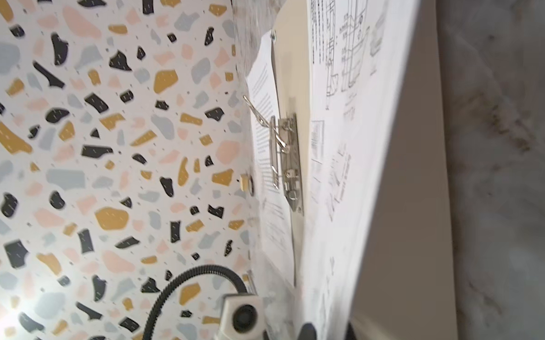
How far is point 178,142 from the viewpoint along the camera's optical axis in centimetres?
79.8

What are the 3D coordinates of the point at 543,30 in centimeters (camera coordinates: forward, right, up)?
(7.9, 8.1, 3.9)

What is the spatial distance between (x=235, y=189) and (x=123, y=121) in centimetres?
29.1

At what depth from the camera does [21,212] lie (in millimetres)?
766

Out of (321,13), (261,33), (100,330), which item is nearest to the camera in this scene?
(321,13)

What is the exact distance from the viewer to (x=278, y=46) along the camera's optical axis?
0.349 m

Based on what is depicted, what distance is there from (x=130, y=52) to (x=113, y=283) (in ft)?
1.664

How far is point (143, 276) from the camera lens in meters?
0.832

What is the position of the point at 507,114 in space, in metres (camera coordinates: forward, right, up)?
(0.093, 0.080, 0.018)

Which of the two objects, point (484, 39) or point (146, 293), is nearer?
point (484, 39)

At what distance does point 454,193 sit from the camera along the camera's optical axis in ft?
0.390

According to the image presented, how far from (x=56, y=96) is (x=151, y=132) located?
187 mm

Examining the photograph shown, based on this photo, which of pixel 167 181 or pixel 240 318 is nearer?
pixel 240 318

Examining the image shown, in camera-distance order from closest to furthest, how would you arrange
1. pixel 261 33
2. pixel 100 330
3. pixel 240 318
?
pixel 240 318, pixel 261 33, pixel 100 330

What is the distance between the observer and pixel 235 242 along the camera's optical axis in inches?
33.91

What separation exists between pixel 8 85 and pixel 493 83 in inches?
34.40

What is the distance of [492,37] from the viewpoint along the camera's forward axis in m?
0.095

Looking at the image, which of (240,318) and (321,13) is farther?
(240,318)

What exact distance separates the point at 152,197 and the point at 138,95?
0.739 ft

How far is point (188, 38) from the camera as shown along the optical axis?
0.764 m

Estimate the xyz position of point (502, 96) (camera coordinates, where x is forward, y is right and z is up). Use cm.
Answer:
(9.4, 7.9, 2.4)

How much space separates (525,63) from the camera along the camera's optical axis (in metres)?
0.085

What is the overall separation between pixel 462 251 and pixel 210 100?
74.0 cm
